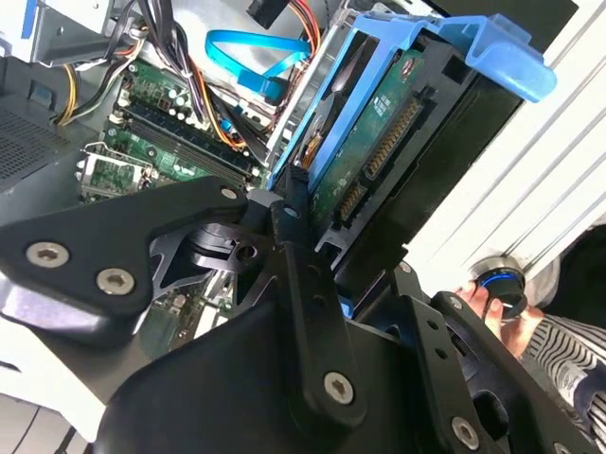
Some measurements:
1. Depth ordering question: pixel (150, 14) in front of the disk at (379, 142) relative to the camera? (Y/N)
N
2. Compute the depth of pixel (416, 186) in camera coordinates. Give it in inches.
The depth is 4.1 inches.
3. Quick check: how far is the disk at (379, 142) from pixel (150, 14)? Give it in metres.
roughly 0.239 metres
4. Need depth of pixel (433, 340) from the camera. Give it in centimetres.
Its depth is about 8.7 centimetres.
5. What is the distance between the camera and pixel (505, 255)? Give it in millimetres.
I'd say 473 millimetres.
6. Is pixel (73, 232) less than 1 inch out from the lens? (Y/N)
N
